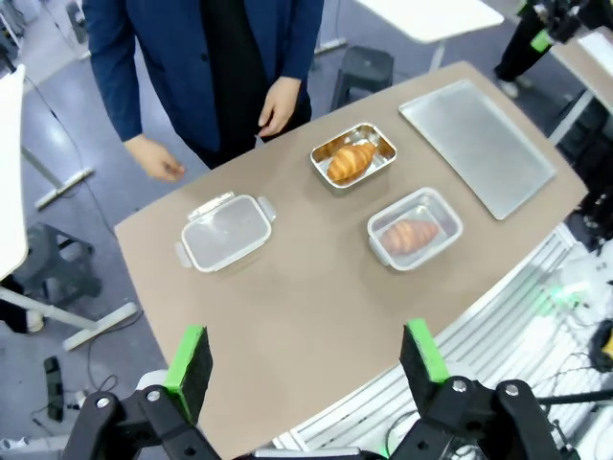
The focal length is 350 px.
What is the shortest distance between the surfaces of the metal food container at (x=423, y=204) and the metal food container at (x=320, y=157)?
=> 8.3 cm
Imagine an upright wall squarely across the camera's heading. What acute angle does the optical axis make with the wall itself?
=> 24°
